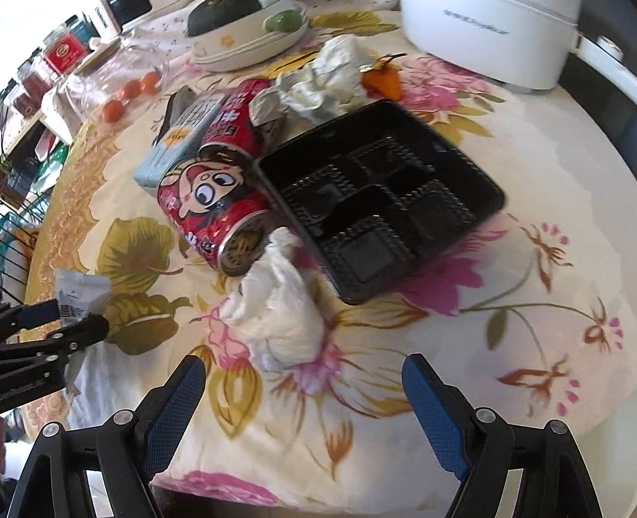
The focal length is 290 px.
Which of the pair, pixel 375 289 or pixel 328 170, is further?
pixel 328 170

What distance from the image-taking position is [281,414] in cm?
14.2

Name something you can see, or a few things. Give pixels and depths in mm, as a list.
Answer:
- crumpled white tissue (280, 312): 132 mm
- black plastic tray (387, 197): 157 mm

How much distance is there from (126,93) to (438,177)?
481 millimetres

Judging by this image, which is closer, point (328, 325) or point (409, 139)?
point (328, 325)

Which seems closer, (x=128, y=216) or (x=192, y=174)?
(x=192, y=174)

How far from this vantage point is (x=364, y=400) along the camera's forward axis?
0.441ft

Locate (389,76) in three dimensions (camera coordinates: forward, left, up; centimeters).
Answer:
(21.5, -6.5, 16.5)

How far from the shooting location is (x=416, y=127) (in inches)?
6.81

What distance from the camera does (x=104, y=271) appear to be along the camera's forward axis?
0.209 m

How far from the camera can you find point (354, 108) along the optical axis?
19.5 centimetres

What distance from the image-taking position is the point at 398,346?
144 millimetres

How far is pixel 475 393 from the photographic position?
124 millimetres

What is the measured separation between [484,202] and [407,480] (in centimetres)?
16.2

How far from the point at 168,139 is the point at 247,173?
10.1 cm

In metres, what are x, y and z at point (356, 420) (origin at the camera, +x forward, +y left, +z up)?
(0.131, -0.021, -0.083)

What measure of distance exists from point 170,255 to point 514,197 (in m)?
0.262

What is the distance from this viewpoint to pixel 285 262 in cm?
14.9
